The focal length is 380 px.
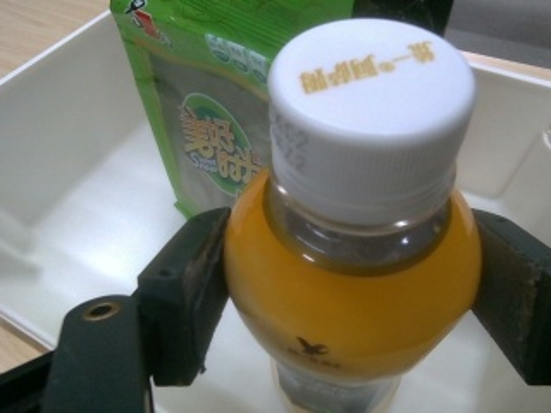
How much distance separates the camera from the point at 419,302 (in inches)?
2.36

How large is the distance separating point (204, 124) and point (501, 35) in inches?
68.16

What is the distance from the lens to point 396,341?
0.059 metres

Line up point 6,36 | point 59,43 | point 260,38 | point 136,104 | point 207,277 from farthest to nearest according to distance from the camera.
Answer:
1. point 6,36
2. point 136,104
3. point 59,43
4. point 260,38
5. point 207,277

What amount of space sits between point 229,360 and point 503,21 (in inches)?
73.21

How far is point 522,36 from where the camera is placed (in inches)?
56.15

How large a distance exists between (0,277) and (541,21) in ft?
6.480

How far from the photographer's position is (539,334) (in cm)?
6.5

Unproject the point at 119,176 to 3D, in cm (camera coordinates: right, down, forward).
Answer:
(-10.8, -2.1, 27.4)

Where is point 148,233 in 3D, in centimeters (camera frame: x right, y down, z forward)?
(-7.9, 1.7, 24.4)

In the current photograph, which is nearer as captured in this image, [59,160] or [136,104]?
[59,160]

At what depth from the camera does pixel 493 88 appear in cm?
18.6

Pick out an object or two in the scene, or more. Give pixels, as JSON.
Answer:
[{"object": "white screw cap", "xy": [360, 214]}]

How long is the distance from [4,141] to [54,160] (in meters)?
0.031

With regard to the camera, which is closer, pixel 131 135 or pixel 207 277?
pixel 207 277

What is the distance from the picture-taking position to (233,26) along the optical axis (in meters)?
0.119

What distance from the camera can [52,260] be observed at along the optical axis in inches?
9.41

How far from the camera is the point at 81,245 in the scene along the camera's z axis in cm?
24.4
